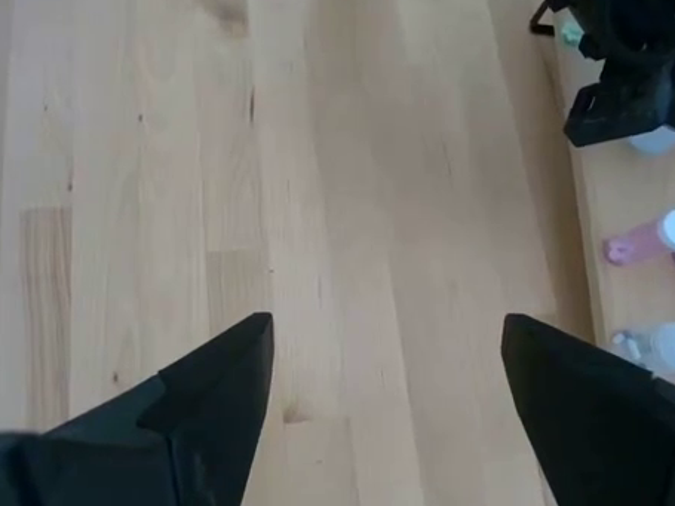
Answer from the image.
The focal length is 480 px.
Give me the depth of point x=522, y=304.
39.8 cm
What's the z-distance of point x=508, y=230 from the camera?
41.4 cm
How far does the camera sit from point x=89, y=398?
33.0 cm
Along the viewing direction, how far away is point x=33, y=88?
37.9 cm
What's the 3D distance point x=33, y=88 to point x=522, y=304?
42.8 cm
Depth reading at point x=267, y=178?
39.1 cm
